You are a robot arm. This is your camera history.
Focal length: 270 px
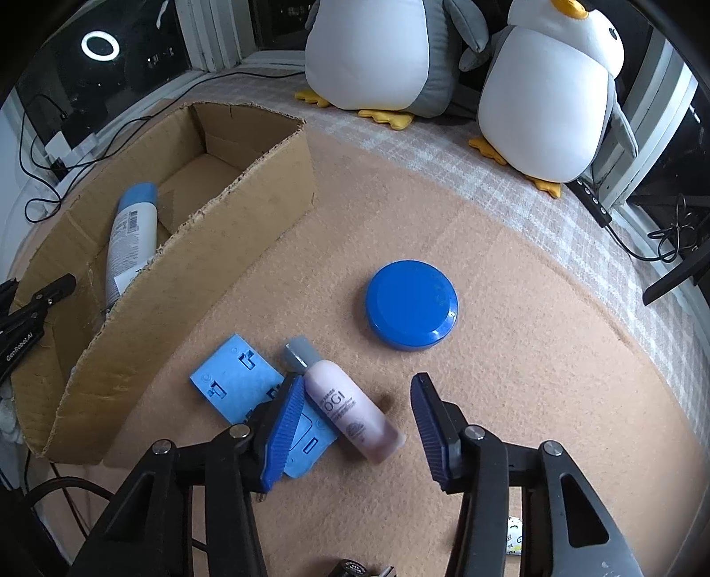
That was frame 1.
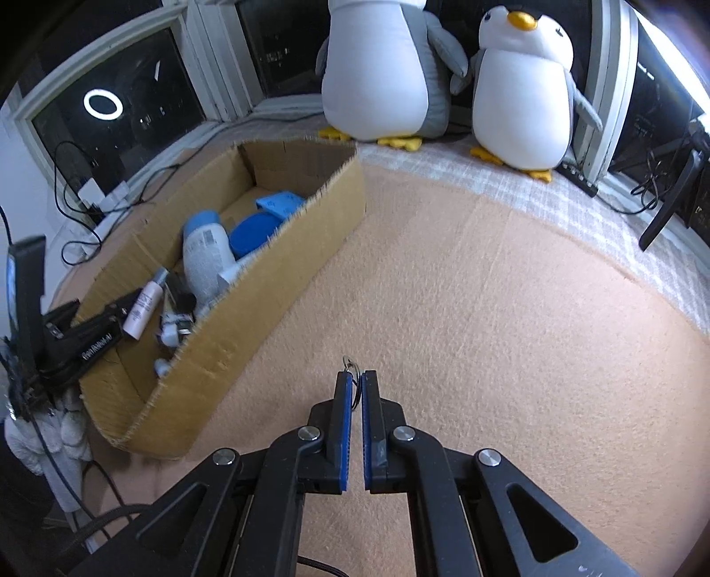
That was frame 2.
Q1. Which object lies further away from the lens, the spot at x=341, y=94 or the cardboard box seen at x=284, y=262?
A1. The spot at x=341, y=94

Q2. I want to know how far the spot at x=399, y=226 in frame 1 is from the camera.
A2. Approximately 177 mm

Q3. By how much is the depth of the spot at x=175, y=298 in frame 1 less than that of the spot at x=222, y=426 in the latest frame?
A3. 44 mm

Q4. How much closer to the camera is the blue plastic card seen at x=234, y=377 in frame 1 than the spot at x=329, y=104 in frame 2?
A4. 166 mm

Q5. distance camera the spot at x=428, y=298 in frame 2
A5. Approximately 186 mm

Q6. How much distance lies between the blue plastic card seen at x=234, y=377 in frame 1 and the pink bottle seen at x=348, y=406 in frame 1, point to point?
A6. Approximately 60 mm

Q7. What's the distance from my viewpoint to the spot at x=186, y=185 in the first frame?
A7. Approximately 192 mm

